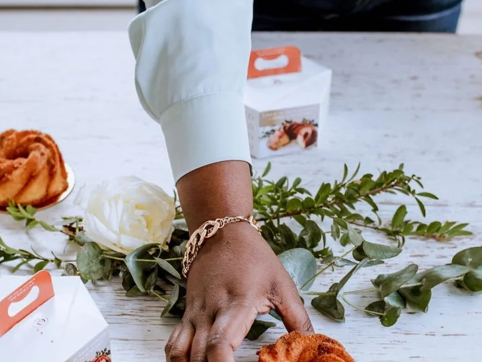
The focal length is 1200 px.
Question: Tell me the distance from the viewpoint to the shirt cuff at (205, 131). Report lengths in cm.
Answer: Roughly 111.0 cm.

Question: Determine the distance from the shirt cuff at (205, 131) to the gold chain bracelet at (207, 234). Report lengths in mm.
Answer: Somewhere around 109 mm.

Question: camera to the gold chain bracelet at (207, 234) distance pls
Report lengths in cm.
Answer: It's about 105.7 cm away.

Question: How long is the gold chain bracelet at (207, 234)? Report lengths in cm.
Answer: around 7.4 cm

